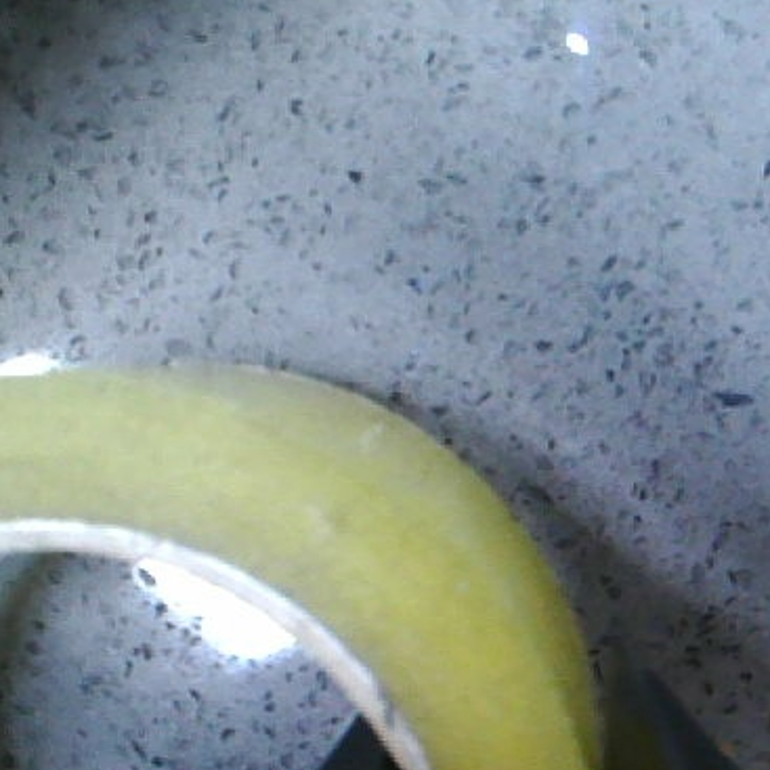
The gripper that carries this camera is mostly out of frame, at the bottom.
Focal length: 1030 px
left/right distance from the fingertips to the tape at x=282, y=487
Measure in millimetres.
22 mm to the left.
